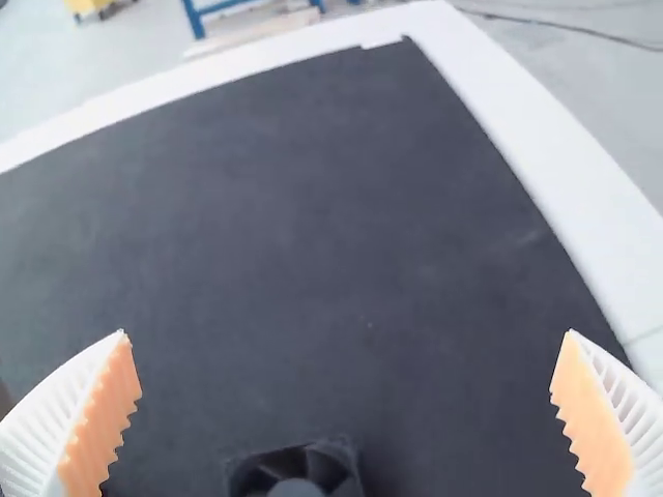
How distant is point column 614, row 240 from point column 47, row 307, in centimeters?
61.3

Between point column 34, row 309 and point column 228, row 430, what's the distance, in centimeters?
32.1

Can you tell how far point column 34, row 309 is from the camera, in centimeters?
58.2

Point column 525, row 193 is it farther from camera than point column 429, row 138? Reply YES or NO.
NO

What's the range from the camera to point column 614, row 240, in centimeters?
49.0

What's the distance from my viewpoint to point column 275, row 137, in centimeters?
70.2

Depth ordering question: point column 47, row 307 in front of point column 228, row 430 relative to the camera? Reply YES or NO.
NO

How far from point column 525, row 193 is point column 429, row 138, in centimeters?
14.5

